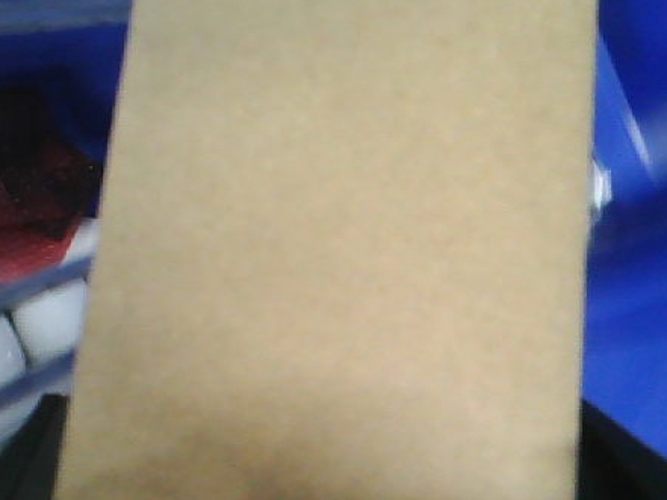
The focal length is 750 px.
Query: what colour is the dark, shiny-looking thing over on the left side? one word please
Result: red
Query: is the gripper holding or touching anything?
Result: seems to be the big tan object
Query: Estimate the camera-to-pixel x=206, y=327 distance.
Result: It's 86 mm away.
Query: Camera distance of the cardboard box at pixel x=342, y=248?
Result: It's roughly 87 mm from the lens.
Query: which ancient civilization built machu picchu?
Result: machu picchu was built by the inca in the 15th century.
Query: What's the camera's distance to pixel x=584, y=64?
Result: About 90 mm.
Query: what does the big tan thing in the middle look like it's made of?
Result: it looks like it's made of plain brown cardboard.
